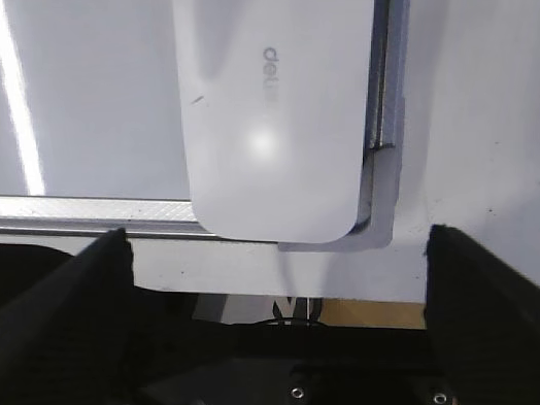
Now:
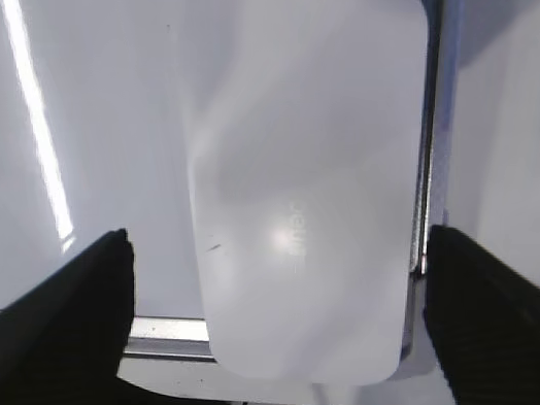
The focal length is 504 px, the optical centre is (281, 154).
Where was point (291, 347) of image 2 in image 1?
[264, 201]
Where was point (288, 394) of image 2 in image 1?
[263, 282]
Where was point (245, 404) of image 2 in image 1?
[224, 294]
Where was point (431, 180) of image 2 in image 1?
[390, 62]
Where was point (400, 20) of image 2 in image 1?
out of view
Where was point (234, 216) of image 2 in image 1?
[215, 69]
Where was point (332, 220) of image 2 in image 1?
[301, 71]
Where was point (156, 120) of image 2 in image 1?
[144, 9]
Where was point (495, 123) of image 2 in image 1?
[446, 10]
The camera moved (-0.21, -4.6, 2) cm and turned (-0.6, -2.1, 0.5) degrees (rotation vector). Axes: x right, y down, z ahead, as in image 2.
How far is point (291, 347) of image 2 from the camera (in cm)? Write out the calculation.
In image 1: (264, 201)
Lens distortion: small
With the camera's turn undone = (264, 201) rotated by (0.6, 2.1, -0.5) degrees = (283, 196)
Parallax in y = 196 - 347 = -151 px
Pixels from centre = 196 - 154 = 42 px
Depth = (focal length * move down - pixels from centre * move ahead) / parallax = (504 * (-4.6) - 42 * 2) / (-151) = (-2318.4 - 84) / (-151) = -2402.4 / (-151) = 15.9 cm
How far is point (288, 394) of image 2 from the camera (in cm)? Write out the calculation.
In image 1: (263, 282)
Lens distortion: small
With the camera's turn undone = (263, 282) rotated by (0.6, 2.1, -0.5) degrees = (283, 276)
Parallax in y = 276 - 394 = -118 px
Pixels from centre = 276 - 154 = 122 px
Depth = (focal length * move down - pixels from centre * move ahead) / parallax = (504 * (-4.6) - 122 * 2) / (-118) = (-2318.4 - 244) / (-118) = -2562.4 / (-118) = 21.7 cm
